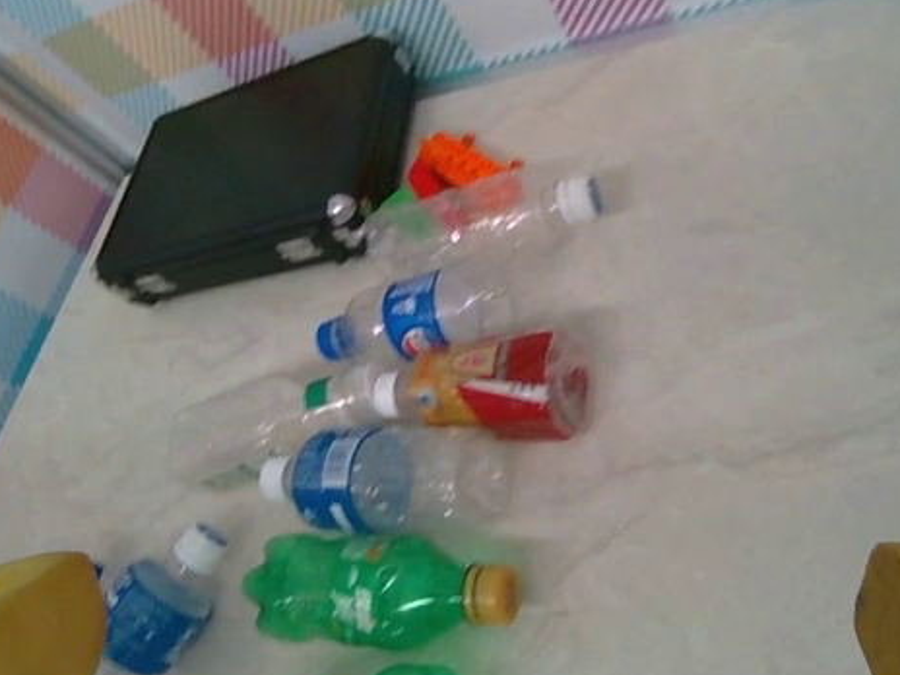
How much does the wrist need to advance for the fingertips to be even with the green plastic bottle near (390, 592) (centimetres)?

22.1 cm

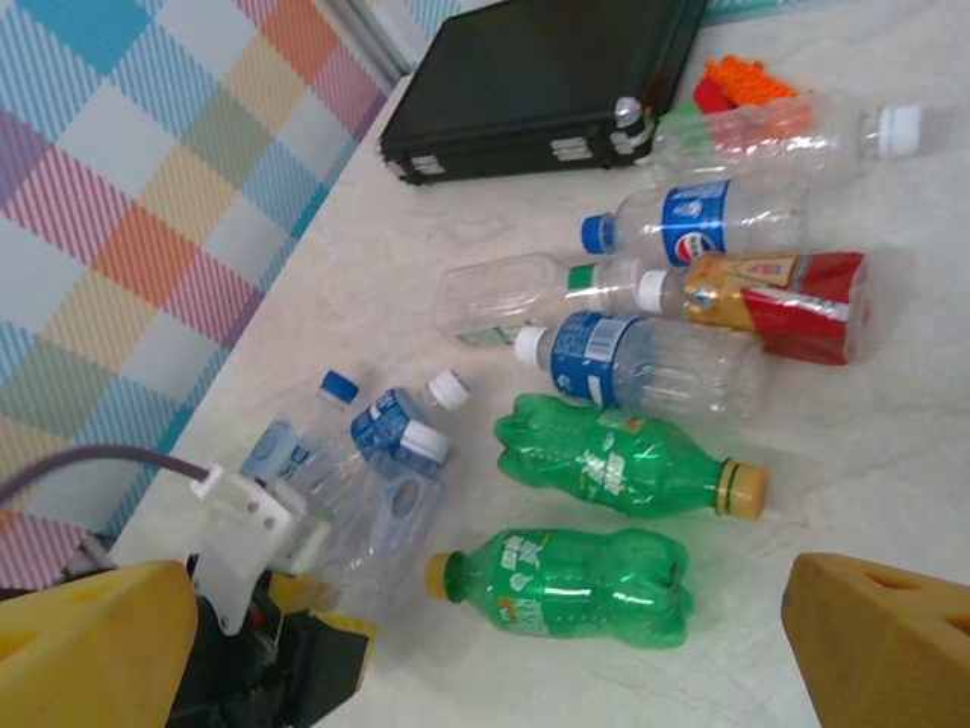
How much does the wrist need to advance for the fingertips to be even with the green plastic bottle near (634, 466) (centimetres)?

20.5 cm

